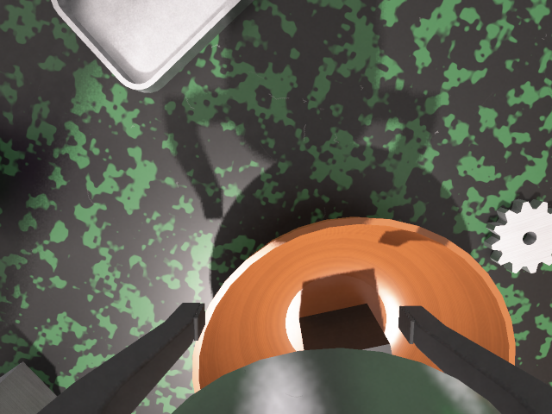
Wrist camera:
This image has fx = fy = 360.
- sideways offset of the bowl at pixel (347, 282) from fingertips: 3.0 cm to the right
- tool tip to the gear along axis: 5.5 cm
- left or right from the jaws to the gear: Right
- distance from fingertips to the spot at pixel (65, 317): 15.3 cm
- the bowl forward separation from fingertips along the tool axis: 5.7 cm
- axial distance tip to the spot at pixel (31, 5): 4.6 cm
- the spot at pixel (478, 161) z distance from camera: 20.3 cm
